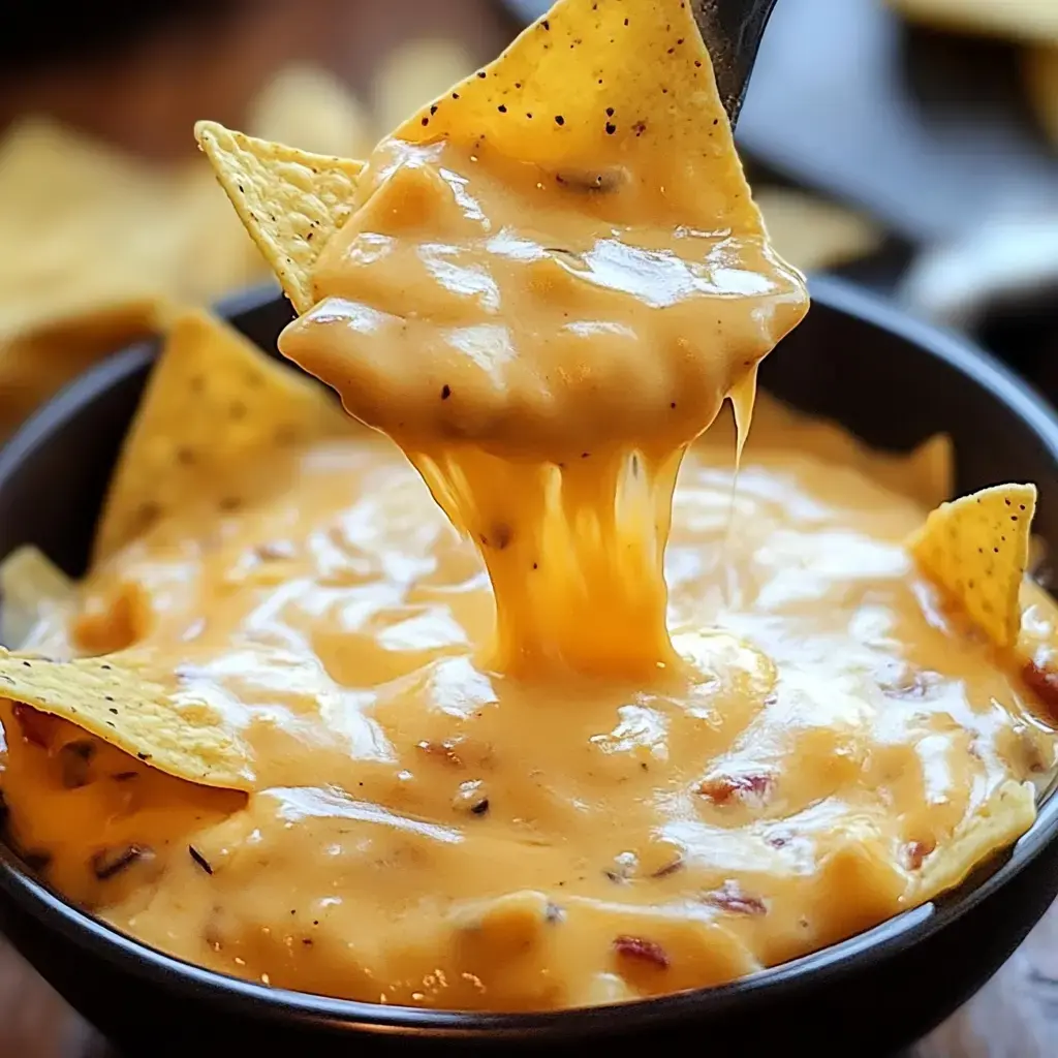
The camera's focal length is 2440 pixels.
**Question:** Could you estimate how far the bacon bit at column 736, row 787 is from the camera?
**Answer:** about 32.2 cm

**Question:** Could you estimate how far point column 582, row 206 is from the camera?
**Answer:** about 32.1 cm

**Question:** Could you estimate how far the tortilla chip at column 208, row 427 is from the camera?
**Answer:** about 40.5 cm

**Question:** Could you estimate how far point column 826, row 14 is from the camera?
**Answer:** about 56.8 cm

